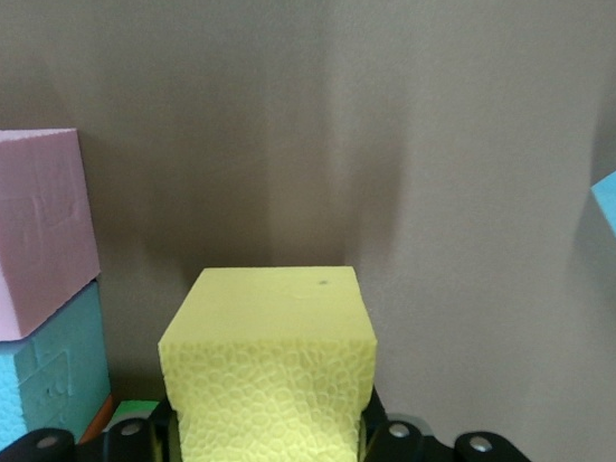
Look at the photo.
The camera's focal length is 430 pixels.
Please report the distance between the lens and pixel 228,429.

Somewhere near 12.4cm.

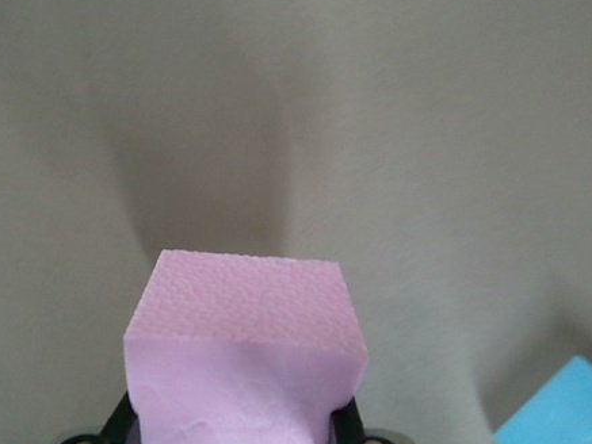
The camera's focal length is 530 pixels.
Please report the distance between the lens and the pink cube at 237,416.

Somewhere near 12.8cm.

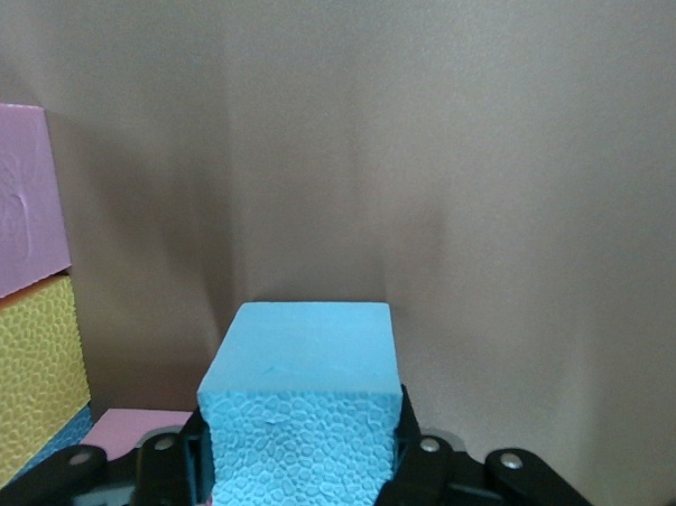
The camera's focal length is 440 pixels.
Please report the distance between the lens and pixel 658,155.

Somewhere near 15.7cm.

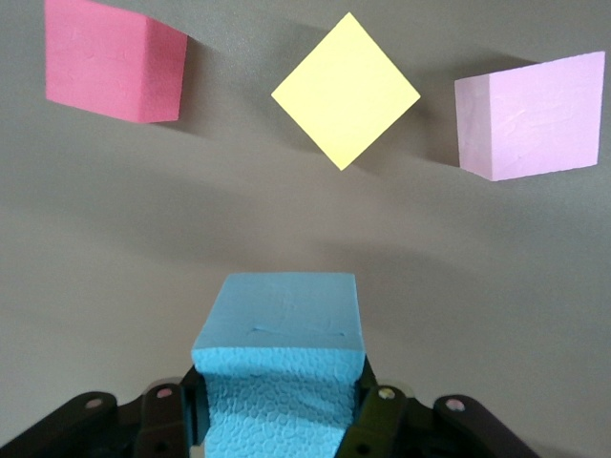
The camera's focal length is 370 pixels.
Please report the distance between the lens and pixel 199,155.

Somewhere near 28.7cm.

